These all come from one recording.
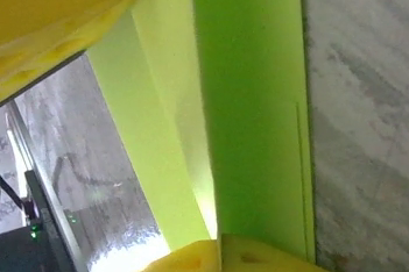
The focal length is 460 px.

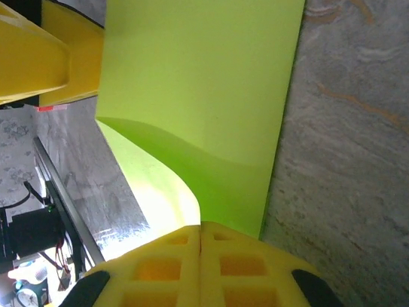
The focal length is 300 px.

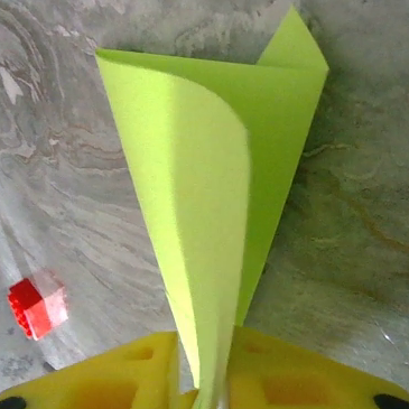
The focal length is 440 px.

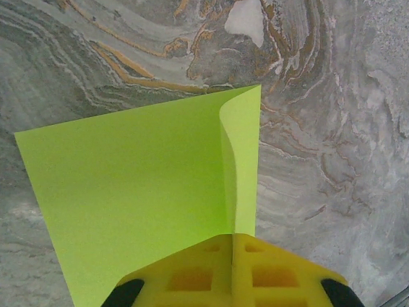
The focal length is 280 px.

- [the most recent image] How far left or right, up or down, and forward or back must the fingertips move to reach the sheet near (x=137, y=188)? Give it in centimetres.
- The fingertips need to go 3.5 centimetres left, 1.2 centimetres up and 1.9 centimetres forward.
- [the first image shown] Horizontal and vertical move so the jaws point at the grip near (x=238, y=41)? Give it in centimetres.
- Go 0.3 centimetres right and 4.6 centimetres up.
